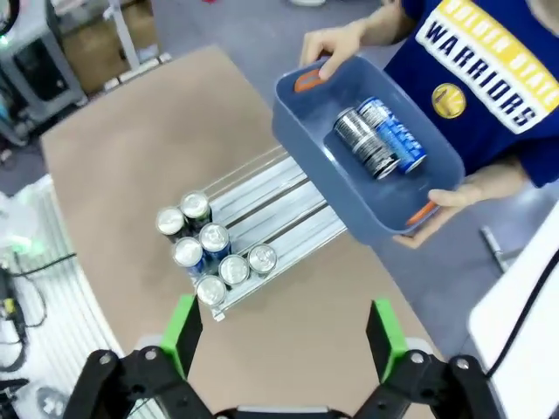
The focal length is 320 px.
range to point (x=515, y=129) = 39.3 cm
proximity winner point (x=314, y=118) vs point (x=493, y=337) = Point (x=314, y=118)
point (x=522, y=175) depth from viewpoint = 45.3 cm
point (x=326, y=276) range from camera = 68.1 cm
